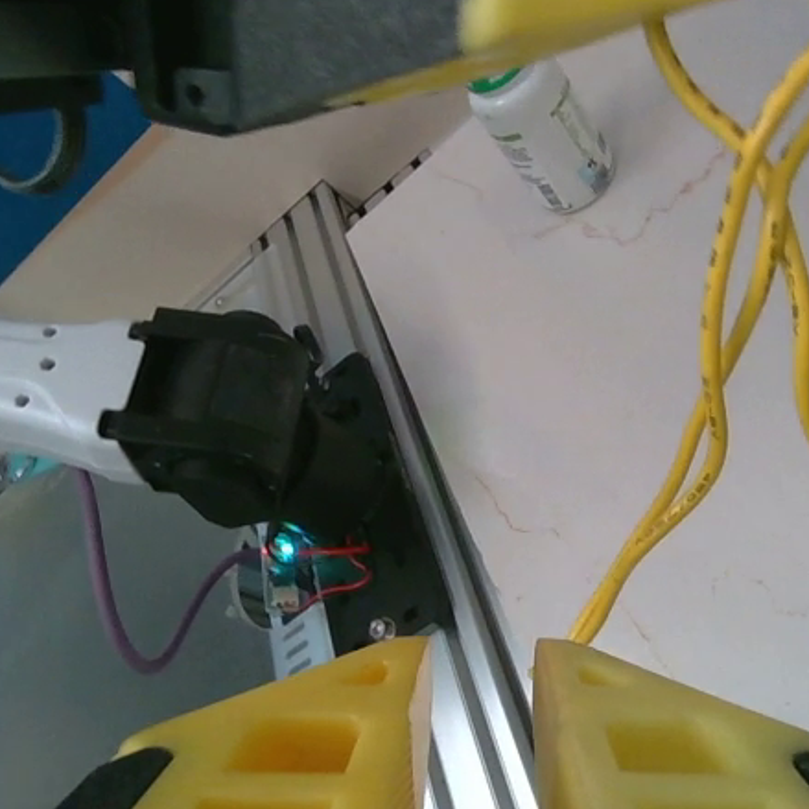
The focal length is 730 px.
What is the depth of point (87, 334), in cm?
31.5
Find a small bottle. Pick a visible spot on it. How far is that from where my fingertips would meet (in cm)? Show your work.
Where the fingertips would meet: pixel (482, 673), depth: about 9.4 cm
Small bottle: pixel (526, 105), depth: about 36.2 cm
Ahead = object depth - fingertip depth = 36.2 - 9.4 = 26.8 cm
Right of the fingertips: about 2.6 cm
Down from the fingertips: about -18.8 cm
Total distance = sqrt(ahead^2 + right^2 + down^2) = sqrt(26.8^2 + 2.6^2 + (-18.8)^2) = 32.8 cm
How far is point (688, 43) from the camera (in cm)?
43.1
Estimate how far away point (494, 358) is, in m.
0.412
